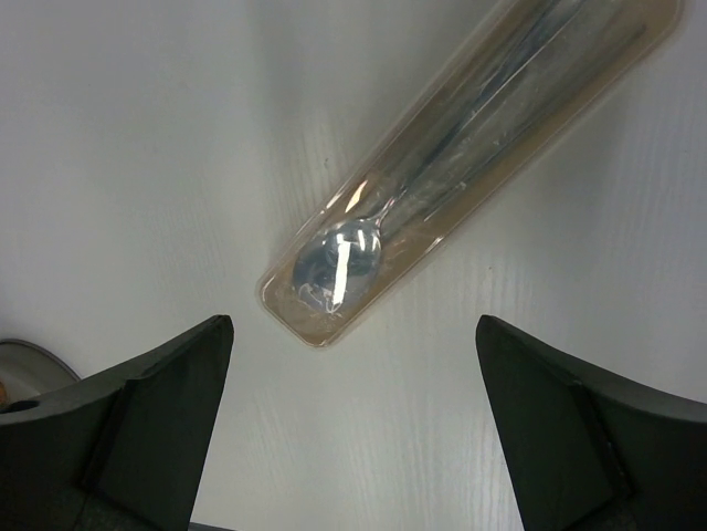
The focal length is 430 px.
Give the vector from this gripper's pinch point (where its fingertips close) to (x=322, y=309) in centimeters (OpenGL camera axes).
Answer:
(-1.6, 0.1, -6.1)

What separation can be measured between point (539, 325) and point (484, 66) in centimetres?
12.0

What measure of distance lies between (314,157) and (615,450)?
169mm

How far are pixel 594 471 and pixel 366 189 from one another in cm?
14.4

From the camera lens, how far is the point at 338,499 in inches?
11.72

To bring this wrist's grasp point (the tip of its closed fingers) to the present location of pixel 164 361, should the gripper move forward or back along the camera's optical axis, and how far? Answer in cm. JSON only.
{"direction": "back", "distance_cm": 4.8}

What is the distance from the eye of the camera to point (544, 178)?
0.594 ft

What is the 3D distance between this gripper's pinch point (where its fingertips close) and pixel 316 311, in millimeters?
65

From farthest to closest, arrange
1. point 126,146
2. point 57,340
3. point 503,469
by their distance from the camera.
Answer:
point 57,340, point 503,469, point 126,146

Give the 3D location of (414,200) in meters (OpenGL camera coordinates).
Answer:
(0.025, 0.030, -0.190)

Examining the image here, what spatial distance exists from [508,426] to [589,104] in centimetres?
12.3

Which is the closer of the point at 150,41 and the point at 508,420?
the point at 508,420

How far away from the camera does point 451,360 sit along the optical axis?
0.229m

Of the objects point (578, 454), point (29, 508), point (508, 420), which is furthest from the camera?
point (508, 420)

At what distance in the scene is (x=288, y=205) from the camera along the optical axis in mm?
217

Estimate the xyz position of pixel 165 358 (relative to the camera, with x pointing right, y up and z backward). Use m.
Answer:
(-0.046, -0.021, -0.103)

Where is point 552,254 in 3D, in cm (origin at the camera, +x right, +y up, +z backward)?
(8.7, 0.7, -19.3)

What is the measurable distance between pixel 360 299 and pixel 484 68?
0.361ft

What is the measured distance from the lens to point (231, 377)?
27.7 centimetres

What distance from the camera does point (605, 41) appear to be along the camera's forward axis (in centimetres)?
15.1

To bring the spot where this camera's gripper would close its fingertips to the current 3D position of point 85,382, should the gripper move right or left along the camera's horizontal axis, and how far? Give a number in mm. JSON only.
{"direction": "left", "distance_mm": 56}

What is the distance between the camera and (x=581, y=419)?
81 mm

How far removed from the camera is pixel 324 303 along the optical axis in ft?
0.685

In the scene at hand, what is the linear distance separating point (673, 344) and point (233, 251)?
221mm

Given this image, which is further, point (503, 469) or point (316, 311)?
point (503, 469)

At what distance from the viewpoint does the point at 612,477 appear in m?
0.071

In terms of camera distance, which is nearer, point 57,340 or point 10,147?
point 10,147
